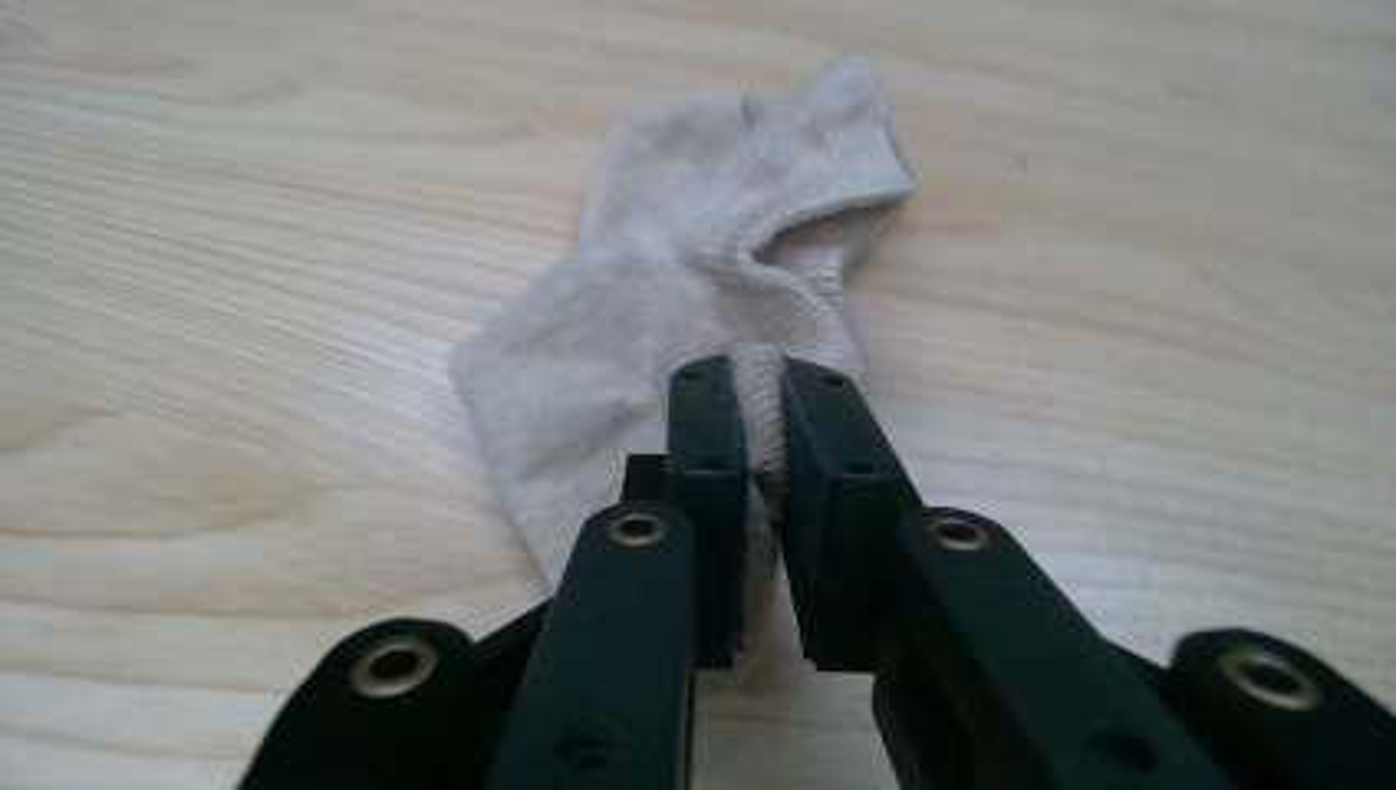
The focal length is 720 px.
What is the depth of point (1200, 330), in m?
0.149
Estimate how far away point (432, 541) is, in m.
0.125
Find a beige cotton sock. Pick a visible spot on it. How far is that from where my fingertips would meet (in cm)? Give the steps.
Where the fingertips would meet: at (753, 436), depth ~ 11.2 cm
Beige cotton sock: at (749, 189), depth ~ 15.4 cm
Ahead = object depth - fingertip depth = 15.4 - 11.2 = 4.2 cm
Right of the fingertips ~ 0.2 cm
Down from the fingertips ~ -5.1 cm
Straight-line distance = sqrt(ahead**2 + right**2 + down**2) = sqrt(4.2**2 + 0.2**2 + (-5.1)**2) = 6.6 cm
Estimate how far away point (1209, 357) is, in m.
0.146
